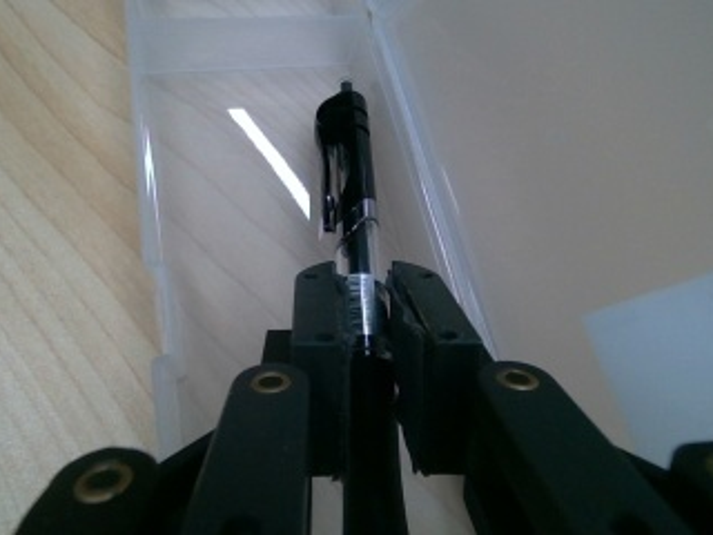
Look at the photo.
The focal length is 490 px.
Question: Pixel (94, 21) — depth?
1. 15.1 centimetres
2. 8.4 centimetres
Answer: 1

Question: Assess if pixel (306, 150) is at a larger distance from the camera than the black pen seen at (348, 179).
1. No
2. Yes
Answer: 2

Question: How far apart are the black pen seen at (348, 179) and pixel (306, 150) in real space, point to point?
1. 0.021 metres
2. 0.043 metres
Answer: 2

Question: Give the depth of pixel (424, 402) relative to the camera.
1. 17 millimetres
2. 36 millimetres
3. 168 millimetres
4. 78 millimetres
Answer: 4

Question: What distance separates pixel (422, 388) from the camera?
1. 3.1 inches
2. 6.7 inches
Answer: 1

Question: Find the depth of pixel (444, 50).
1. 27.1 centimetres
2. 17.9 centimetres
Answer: 2

